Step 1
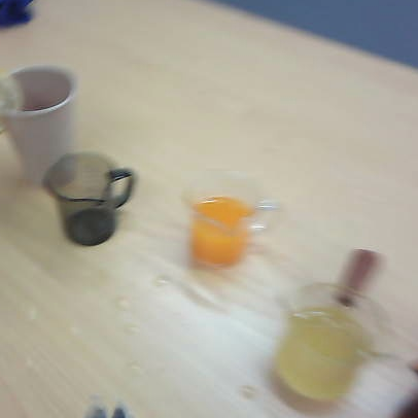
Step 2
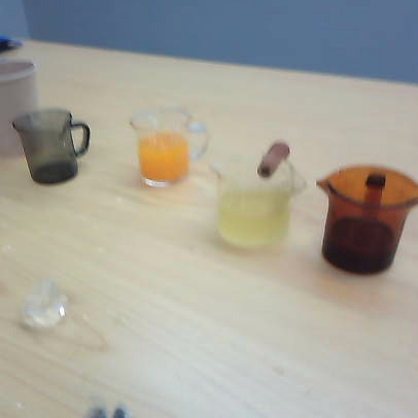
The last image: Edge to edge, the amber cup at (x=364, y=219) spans 6 cm.
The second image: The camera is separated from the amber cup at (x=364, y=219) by 31 cm.
